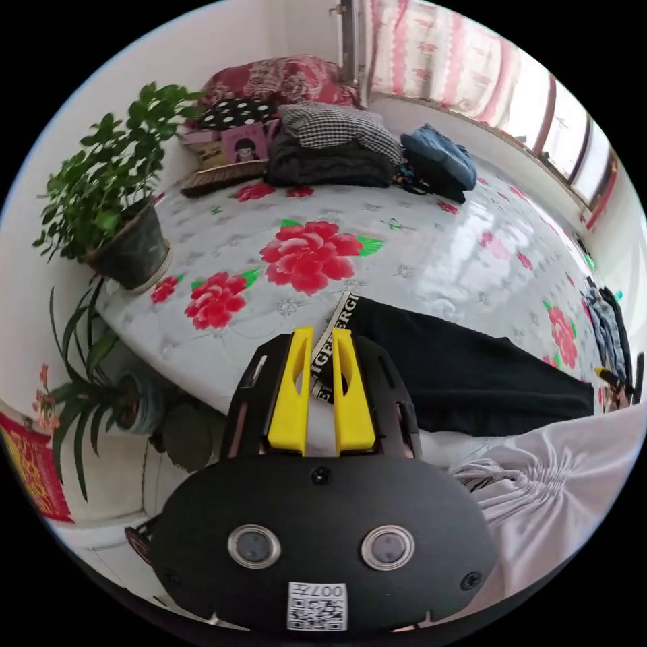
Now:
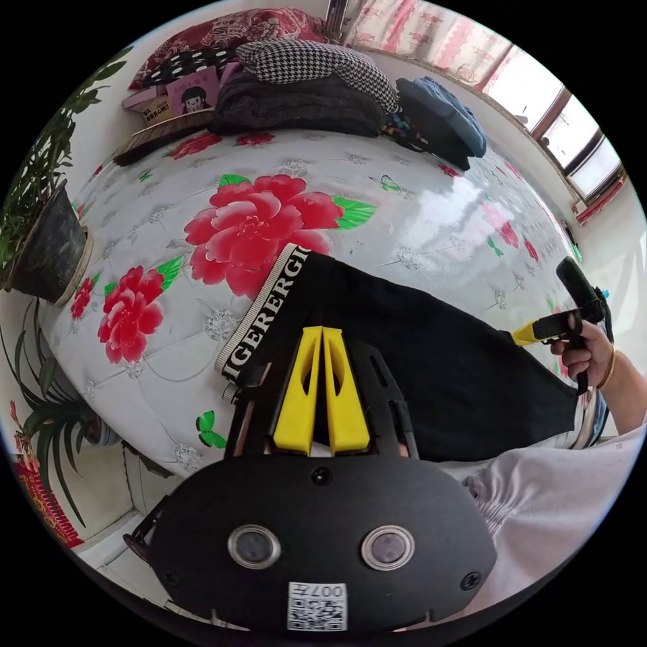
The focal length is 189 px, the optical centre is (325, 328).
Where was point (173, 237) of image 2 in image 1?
[251, 257]
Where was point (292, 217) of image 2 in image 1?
[331, 249]
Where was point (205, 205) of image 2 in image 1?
[272, 238]
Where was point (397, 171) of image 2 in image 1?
[402, 214]
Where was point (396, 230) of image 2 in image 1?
[398, 256]
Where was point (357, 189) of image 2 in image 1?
[372, 230]
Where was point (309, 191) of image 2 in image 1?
[341, 233]
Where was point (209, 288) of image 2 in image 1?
[279, 287]
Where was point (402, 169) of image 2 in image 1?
[406, 212]
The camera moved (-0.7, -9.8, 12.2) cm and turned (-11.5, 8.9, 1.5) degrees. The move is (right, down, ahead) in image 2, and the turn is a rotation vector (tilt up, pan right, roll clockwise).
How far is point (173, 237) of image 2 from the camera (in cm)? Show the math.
In image 1: (251, 257)
Lens distortion: too large to triangulate
Estimated depth: about 21.0 cm
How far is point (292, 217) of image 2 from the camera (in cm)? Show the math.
In image 1: (331, 249)
Lens distortion: too large to triangulate
Estimated depth: about 23.6 cm
